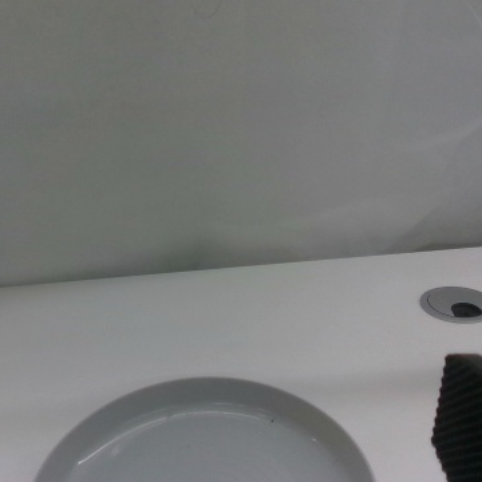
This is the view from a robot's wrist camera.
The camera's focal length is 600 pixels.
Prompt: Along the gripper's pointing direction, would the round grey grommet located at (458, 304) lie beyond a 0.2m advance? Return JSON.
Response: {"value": true}

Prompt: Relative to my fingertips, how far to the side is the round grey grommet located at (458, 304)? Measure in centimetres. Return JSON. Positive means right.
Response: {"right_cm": 23.2}

